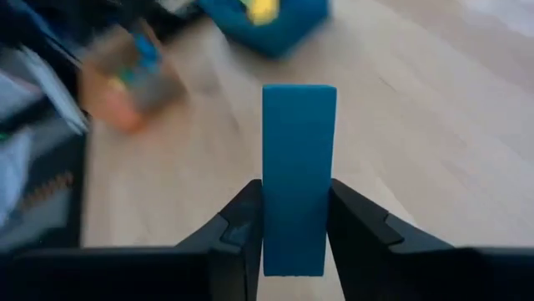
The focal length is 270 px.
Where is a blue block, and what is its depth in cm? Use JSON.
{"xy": [299, 105], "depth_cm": 9.0}
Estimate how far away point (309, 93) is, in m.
0.09
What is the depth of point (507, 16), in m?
0.28
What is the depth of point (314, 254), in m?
0.10
